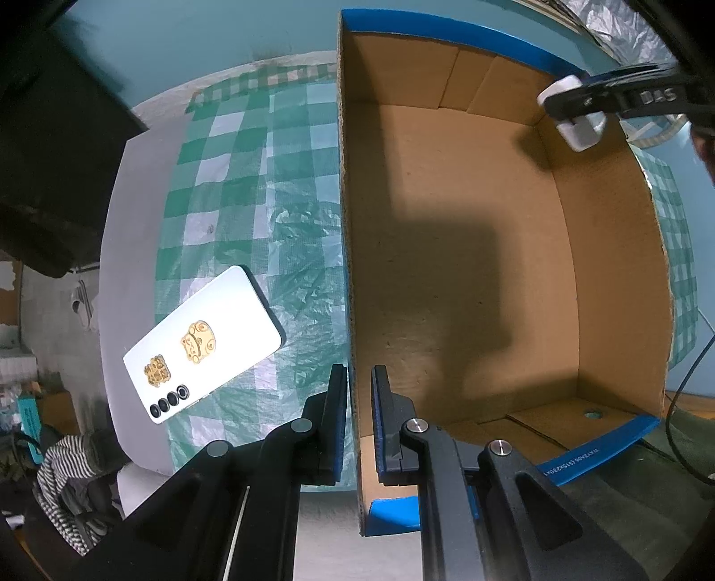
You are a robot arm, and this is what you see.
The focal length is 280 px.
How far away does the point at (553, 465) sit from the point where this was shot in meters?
0.101 metres
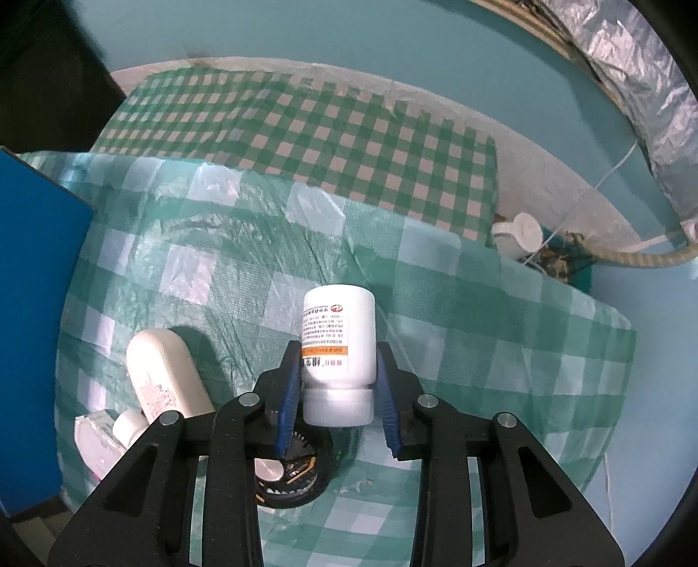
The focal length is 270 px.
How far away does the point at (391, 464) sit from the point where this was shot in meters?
0.124 metres
